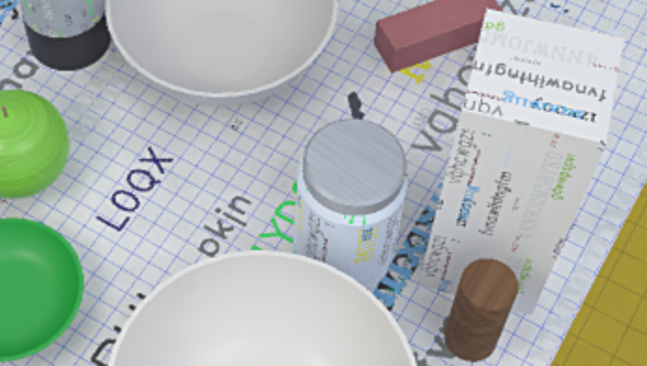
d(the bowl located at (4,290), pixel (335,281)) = 21.1 cm.
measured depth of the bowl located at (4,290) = 79.6 cm.
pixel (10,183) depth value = 79.2 cm.
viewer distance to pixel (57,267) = 80.1 cm.
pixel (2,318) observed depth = 78.6 cm.
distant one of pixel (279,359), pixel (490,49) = Pixel (279,359).
